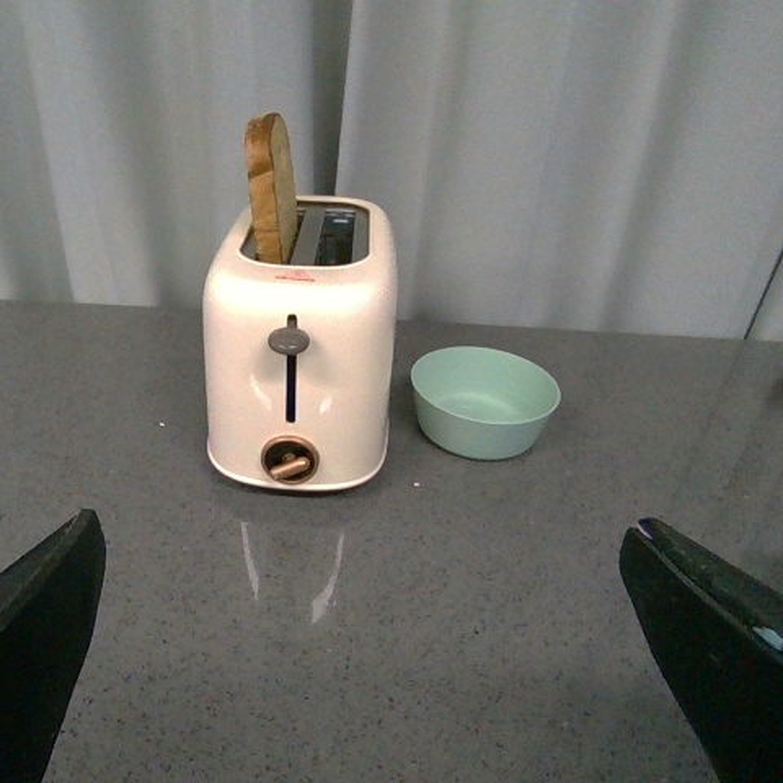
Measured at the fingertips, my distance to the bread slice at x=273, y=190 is 366 mm.
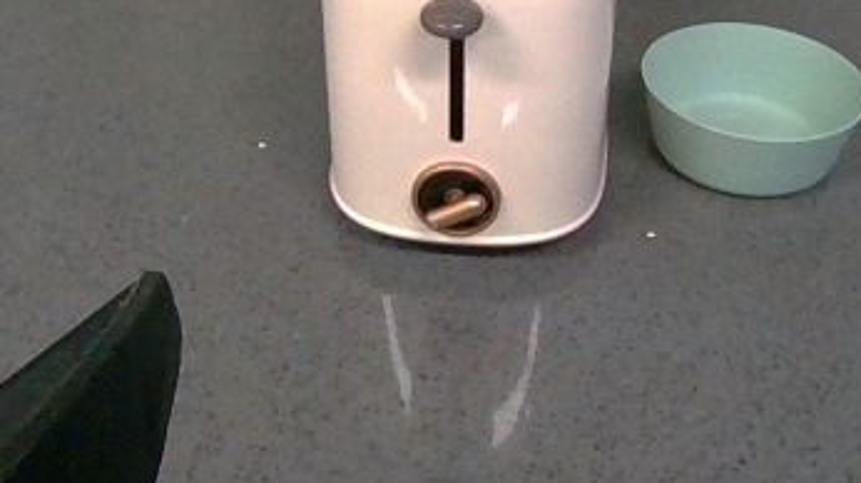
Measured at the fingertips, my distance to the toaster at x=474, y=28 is 281 mm.
